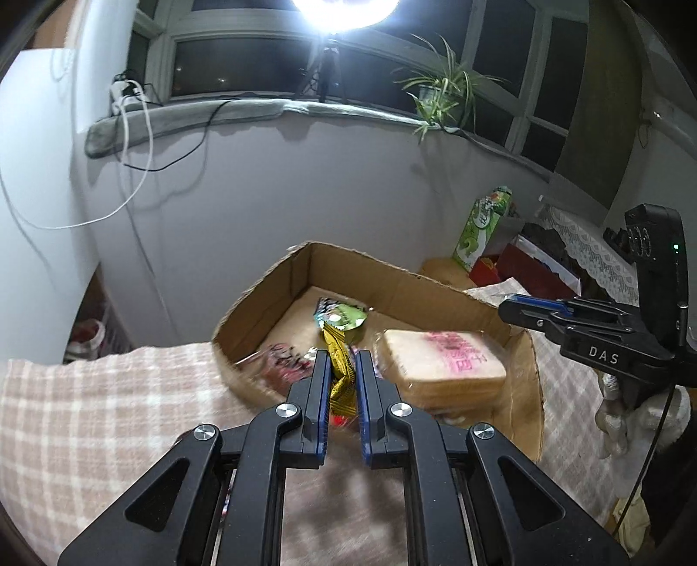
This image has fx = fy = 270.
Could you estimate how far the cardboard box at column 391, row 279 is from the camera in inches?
About 10.7 inches.
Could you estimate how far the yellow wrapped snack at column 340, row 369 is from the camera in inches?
About 4.2 inches.
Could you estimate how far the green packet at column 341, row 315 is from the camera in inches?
About 9.8 inches.
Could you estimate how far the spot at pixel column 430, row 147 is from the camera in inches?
About 23.4 inches.
